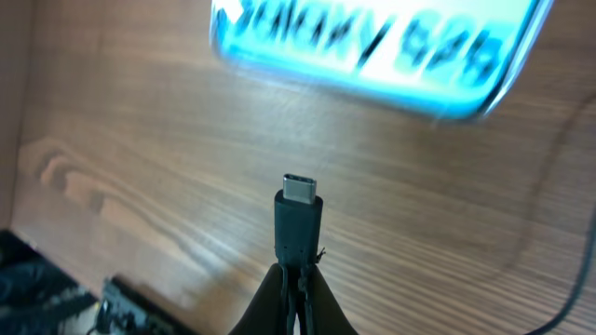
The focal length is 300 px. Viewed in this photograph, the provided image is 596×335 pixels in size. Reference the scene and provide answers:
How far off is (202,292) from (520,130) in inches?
15.86

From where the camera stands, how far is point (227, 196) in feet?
1.26

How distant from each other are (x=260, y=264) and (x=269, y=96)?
20.1 centimetres

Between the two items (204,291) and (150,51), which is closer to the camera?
(204,291)

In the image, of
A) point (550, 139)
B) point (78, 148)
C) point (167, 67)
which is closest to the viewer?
point (550, 139)

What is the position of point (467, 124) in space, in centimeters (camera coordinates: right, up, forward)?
(15.0, 3.7, 26.1)

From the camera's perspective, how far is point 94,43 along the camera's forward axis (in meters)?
0.53

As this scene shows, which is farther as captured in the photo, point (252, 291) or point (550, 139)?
point (252, 291)

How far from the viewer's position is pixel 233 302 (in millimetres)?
382

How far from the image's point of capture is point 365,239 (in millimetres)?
302

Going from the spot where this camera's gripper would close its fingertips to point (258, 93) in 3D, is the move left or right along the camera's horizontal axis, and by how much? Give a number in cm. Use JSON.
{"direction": "left", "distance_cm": 4.4}

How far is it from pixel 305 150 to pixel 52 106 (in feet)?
1.86

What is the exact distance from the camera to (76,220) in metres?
0.55

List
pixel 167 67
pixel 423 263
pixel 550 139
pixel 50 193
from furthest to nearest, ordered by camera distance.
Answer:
pixel 50 193, pixel 167 67, pixel 423 263, pixel 550 139

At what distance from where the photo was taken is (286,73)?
346mm

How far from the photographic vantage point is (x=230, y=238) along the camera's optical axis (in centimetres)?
38.3

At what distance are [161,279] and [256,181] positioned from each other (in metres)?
0.23

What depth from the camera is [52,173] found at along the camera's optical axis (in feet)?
1.95

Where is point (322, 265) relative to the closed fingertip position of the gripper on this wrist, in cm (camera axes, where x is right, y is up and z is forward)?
(3.0, -7.2, 22.9)

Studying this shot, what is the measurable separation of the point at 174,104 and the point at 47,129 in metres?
0.37

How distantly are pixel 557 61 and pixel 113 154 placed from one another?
577mm

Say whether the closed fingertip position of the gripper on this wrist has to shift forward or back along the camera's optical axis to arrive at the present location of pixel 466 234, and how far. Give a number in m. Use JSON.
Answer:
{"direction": "forward", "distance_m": 0.166}

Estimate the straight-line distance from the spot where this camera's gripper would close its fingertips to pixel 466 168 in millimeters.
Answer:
225

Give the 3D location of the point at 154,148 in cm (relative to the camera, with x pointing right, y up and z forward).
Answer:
(-21.1, 2.7, 45.1)

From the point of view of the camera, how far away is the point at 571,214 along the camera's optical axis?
22.8cm

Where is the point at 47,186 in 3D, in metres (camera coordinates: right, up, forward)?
(-0.504, -0.041, 0.607)

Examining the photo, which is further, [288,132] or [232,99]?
[232,99]
